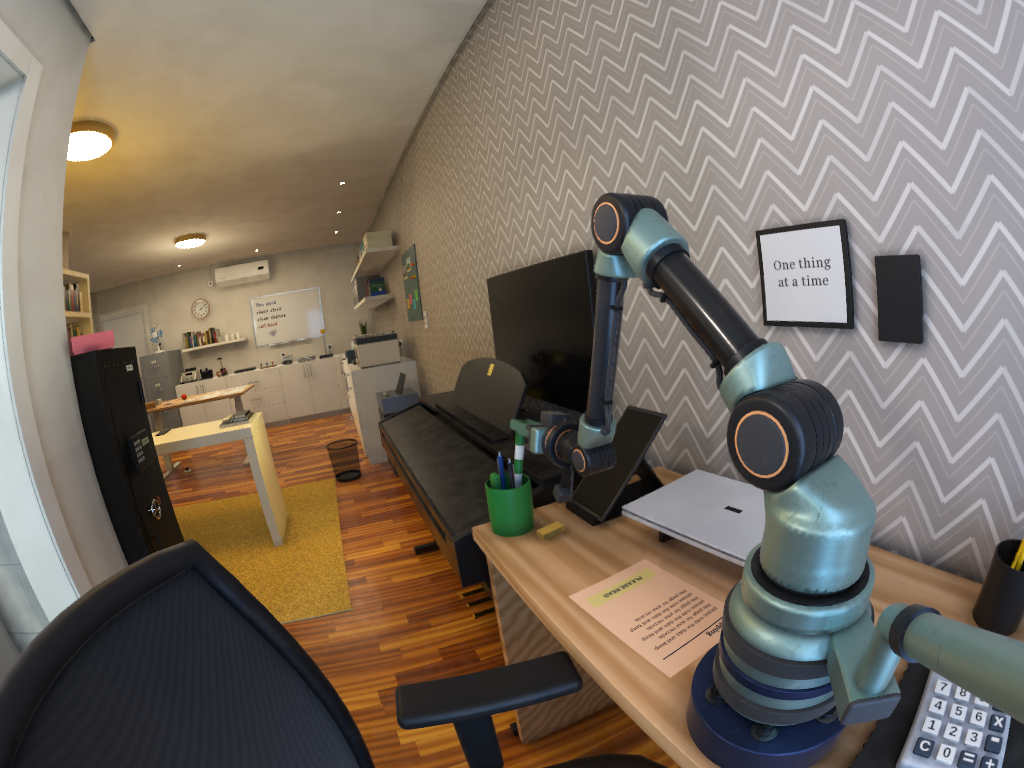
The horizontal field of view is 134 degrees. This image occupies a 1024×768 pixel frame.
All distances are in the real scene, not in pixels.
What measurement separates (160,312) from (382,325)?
11.906 feet

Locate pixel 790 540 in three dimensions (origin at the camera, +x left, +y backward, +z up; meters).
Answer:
(-0.193, -0.248, -0.108)

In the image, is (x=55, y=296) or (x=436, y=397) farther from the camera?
(x=436, y=397)

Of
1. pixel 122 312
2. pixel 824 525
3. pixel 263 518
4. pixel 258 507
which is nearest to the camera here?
pixel 824 525

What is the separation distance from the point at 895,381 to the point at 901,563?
0.279 meters

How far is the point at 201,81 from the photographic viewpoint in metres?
1.339

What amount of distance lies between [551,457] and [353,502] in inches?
101.11

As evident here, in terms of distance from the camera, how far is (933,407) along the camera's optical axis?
1.365ft

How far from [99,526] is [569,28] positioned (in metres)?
2.127

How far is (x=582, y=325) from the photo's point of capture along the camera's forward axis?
1.174 m

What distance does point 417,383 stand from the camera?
367.8cm

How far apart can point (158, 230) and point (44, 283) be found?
10.983ft

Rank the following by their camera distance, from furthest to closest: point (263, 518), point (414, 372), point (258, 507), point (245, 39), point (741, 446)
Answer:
point (414, 372), point (258, 507), point (263, 518), point (245, 39), point (741, 446)

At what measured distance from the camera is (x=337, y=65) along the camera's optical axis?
160.8 cm

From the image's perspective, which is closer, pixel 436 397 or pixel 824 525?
pixel 824 525

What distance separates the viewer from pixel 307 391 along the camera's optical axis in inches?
220.79

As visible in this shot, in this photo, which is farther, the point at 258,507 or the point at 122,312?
the point at 122,312

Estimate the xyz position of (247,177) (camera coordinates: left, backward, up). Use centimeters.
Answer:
(203.7, -268.9, 159.0)

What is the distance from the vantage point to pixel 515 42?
1240mm

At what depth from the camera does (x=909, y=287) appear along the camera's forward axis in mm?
421

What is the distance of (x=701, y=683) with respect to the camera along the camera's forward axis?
1.074 feet

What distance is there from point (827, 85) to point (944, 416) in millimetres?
525

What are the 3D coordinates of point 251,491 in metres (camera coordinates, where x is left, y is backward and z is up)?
(2.142, -3.094, -0.884)
